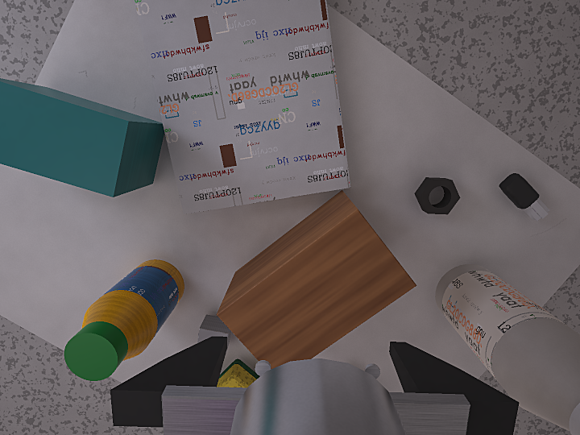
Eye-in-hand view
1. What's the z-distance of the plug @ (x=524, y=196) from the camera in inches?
Looks like 10.7 in.
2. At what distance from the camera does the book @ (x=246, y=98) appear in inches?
Roughly 10.2 in.
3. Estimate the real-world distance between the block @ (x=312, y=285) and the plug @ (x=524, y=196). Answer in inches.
My estimate is 6.9 in.
